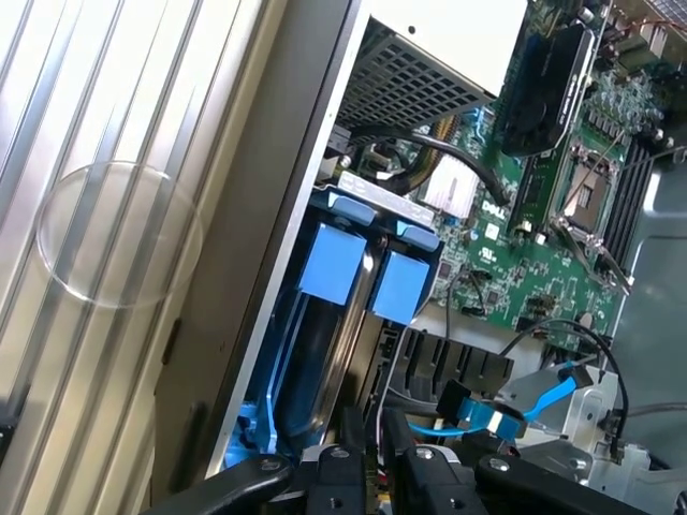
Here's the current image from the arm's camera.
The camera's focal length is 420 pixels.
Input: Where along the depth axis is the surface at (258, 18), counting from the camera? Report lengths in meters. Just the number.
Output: 0.297
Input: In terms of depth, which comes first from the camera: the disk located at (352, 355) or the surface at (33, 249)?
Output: disk located at (352, 355)
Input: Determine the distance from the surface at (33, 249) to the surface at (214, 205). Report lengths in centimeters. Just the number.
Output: 11.1
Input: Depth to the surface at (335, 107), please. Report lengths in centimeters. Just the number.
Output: 14.0
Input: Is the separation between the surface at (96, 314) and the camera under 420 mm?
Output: Yes.
